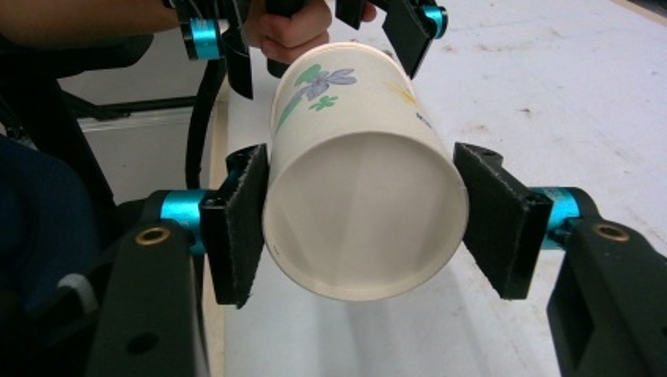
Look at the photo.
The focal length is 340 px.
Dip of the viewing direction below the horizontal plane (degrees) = 48°
